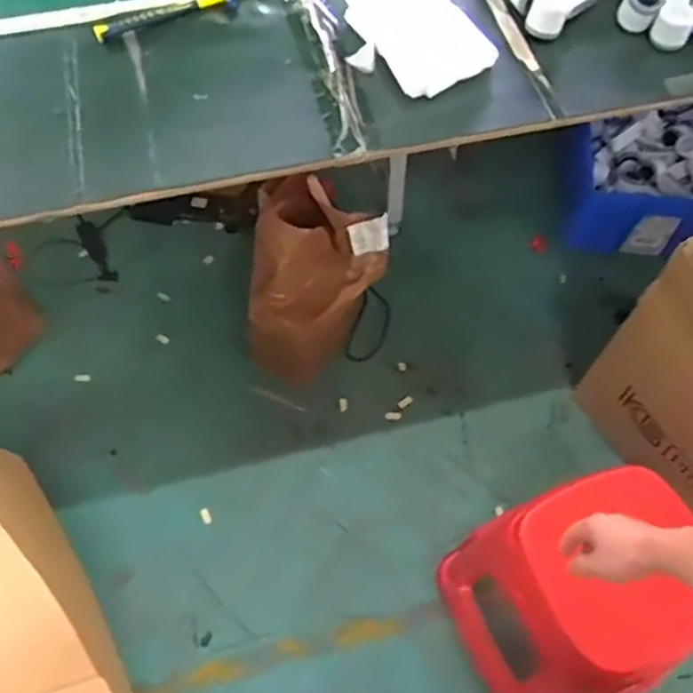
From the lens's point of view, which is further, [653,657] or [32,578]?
[653,657]

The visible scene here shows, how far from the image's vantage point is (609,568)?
0.693 meters

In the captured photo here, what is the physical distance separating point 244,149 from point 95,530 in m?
0.841

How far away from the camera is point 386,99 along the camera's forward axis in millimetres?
1062

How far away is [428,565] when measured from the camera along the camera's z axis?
1500 mm

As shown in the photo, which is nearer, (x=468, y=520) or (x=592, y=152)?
(x=468, y=520)

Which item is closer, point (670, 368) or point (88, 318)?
point (670, 368)

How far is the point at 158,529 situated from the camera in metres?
1.469

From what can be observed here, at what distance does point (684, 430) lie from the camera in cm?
132.2

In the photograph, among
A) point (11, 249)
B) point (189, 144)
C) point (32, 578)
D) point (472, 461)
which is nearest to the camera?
point (32, 578)

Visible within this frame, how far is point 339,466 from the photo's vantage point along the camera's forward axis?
1587 mm

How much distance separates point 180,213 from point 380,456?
0.852 m

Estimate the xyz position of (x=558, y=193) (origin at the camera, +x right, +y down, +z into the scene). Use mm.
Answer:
(545, -395, 1789)

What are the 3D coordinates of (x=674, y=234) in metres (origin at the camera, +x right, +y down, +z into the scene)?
(0.811, -0.275, 1.716)

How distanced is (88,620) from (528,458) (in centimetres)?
95.4

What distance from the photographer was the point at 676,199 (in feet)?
5.563

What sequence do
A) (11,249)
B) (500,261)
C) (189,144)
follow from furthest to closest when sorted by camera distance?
(500,261) → (11,249) → (189,144)

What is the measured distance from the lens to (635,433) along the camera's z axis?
145.0 centimetres

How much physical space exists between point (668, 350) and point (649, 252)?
2.115 ft

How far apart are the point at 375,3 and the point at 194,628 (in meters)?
1.222

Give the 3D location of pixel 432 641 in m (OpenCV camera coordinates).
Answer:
(0.169, 0.582, 1.370)

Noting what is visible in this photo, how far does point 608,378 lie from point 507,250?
0.623 meters

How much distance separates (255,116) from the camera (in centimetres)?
108.7
